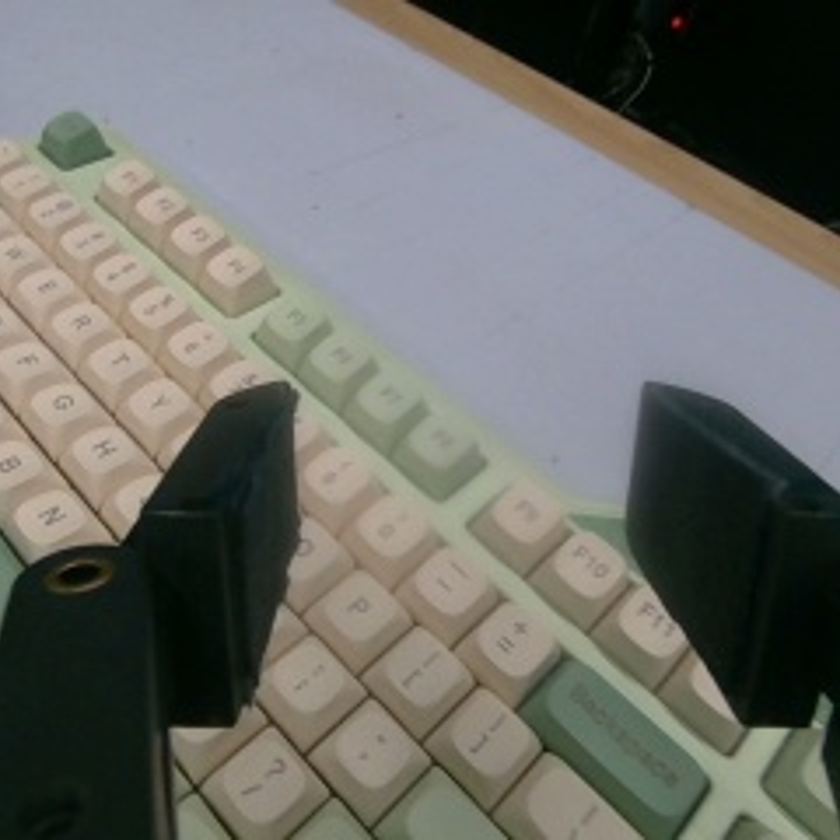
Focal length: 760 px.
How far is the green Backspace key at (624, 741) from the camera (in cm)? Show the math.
True span ≈ 1.7 cm
Edges: (589, 781), (646, 719)
Span in the image = √((646 - 589)² + (781 - 719)²) = 84 px
Depth = focal length · true span / span in the image = 760 · 1.7 / 84 = 15.4 cm
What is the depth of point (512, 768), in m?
0.149
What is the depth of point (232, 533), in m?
0.071
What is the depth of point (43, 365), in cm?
19.9
